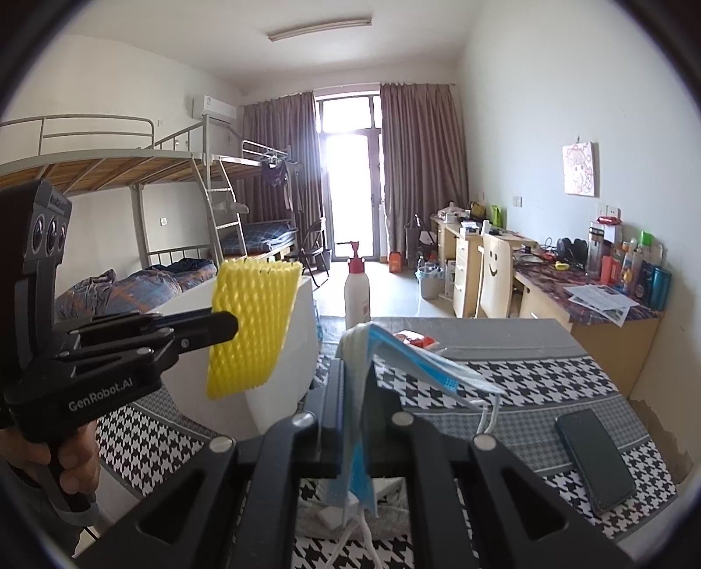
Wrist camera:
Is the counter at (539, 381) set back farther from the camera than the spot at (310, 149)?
nope
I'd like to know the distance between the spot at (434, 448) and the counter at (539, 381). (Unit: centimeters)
40.5 cm
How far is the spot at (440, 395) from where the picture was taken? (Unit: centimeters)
35.2 cm
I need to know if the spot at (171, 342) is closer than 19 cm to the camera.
yep
